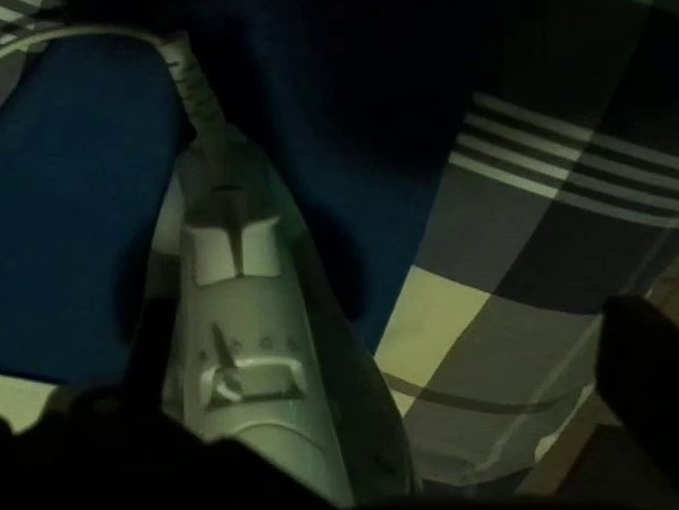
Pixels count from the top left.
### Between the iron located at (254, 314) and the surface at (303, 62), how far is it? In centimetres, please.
16.3

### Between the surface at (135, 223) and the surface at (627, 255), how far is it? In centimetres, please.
25.1

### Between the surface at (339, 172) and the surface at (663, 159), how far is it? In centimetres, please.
15.9

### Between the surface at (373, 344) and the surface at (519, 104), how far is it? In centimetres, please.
14.4

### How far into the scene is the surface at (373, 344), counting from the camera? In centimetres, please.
42.3

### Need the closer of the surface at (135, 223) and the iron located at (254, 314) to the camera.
iron located at (254, 314)

